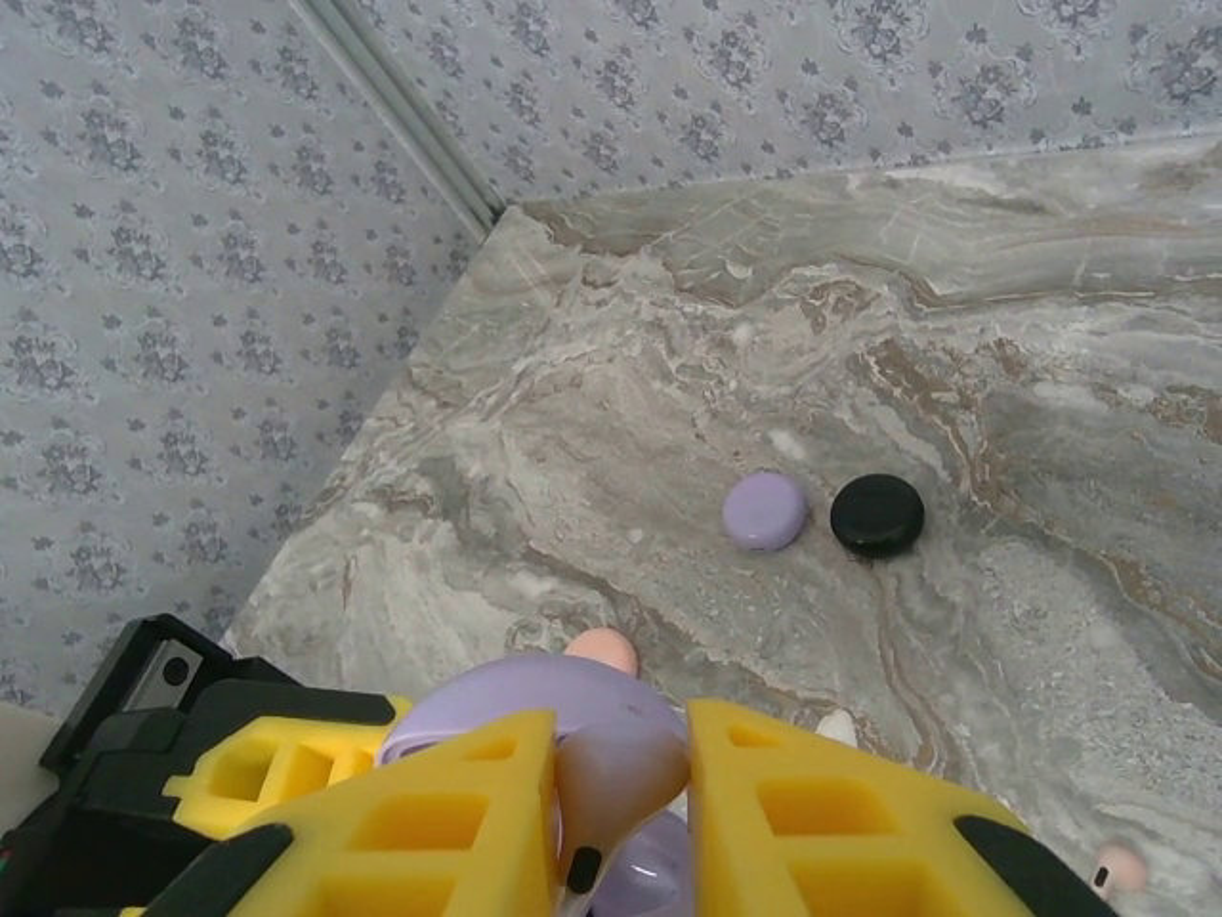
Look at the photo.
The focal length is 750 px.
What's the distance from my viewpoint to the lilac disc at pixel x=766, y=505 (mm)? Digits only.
436

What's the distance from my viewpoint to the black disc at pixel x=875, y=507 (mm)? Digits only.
403

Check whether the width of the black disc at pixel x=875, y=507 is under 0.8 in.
No

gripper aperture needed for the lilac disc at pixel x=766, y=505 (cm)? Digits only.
4.8

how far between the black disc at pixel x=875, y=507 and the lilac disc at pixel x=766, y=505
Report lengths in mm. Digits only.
62

